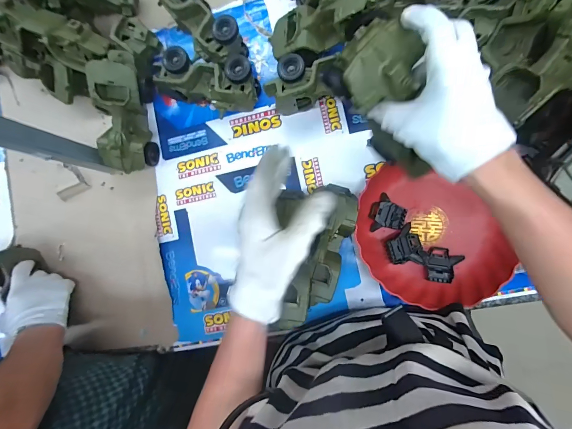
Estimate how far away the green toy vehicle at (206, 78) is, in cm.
52.8
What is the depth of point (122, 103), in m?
0.466
